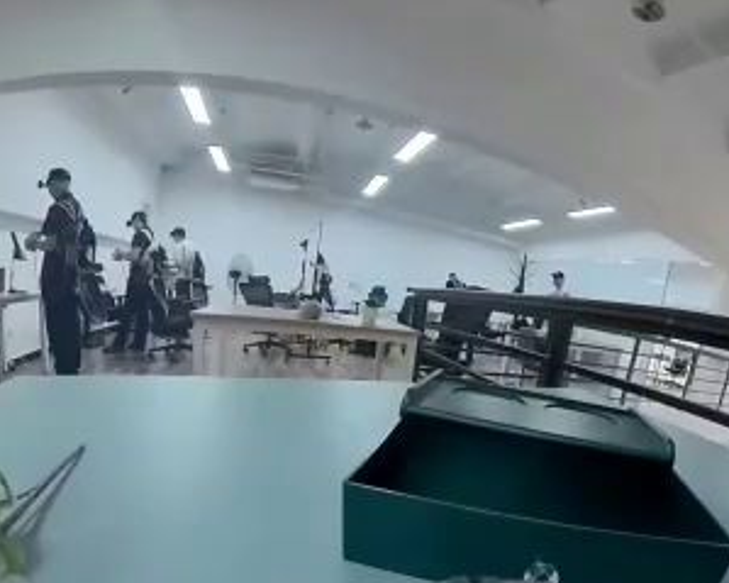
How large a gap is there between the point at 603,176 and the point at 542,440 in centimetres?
334.2

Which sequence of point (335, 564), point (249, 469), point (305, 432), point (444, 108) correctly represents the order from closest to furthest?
point (335, 564) → point (249, 469) → point (305, 432) → point (444, 108)

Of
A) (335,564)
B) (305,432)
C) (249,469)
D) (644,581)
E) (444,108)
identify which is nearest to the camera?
(644,581)

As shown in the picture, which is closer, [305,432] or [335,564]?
[335,564]

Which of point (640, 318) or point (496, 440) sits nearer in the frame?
point (496, 440)

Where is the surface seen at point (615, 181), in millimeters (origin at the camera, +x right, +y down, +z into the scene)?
(2094, -1100, 2817)

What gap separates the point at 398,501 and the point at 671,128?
176.42 inches

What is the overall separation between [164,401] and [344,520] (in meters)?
0.380

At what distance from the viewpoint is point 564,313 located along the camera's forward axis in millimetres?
1120

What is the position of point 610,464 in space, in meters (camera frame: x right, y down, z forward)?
(0.193, 0.131, 0.224)

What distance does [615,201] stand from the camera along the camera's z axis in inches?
113.90

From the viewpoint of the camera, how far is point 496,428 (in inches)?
10.39

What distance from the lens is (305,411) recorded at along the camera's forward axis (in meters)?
0.473

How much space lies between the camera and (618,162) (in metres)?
2.815

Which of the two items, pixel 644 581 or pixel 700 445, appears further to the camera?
pixel 700 445

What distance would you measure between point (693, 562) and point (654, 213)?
12.888 feet

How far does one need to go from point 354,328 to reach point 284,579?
1820 mm

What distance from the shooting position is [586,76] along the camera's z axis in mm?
2724

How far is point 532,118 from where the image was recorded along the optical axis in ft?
8.651

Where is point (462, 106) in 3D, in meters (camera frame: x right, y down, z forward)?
(0.609, -1.320, 2.526)

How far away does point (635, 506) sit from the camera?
21.0 cm

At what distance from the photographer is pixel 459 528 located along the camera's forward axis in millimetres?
157

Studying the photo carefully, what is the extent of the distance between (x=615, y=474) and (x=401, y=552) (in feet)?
0.628
